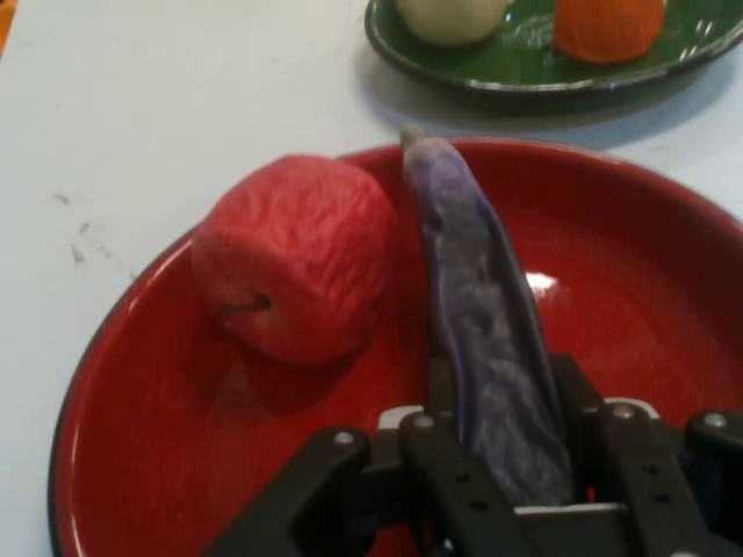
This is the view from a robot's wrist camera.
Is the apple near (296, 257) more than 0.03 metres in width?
Yes
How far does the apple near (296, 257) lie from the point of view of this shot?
9.0 inches
